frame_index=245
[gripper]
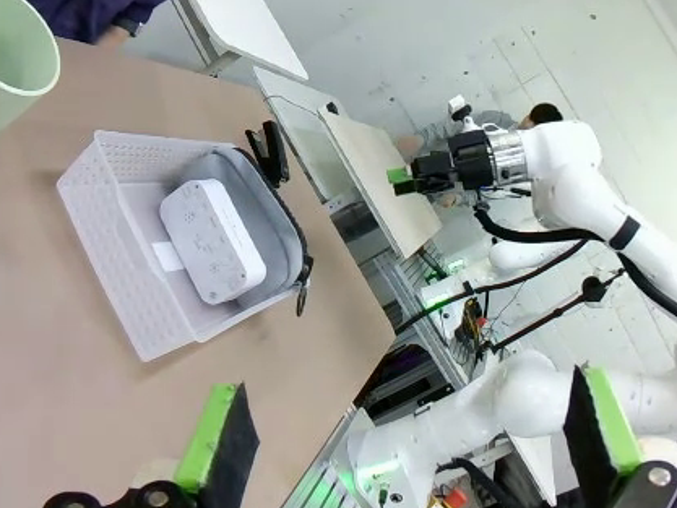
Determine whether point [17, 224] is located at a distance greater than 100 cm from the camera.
no

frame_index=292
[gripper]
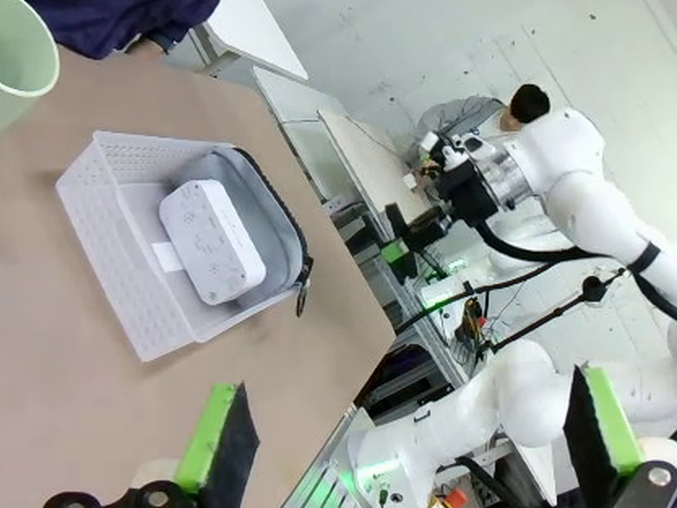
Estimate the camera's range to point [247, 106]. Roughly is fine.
109 cm

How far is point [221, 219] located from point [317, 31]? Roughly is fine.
261 cm

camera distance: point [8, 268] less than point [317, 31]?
yes

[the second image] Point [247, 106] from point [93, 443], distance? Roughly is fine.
80 cm

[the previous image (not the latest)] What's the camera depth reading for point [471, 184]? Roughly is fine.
87 cm

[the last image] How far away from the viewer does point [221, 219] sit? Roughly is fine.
63 cm

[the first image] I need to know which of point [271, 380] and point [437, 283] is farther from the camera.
point [437, 283]

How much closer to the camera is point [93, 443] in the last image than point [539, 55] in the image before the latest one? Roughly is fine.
240 cm

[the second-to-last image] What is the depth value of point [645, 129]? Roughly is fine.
272 cm

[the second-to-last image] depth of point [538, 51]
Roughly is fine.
281 cm

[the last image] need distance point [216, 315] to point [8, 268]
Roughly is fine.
27 cm

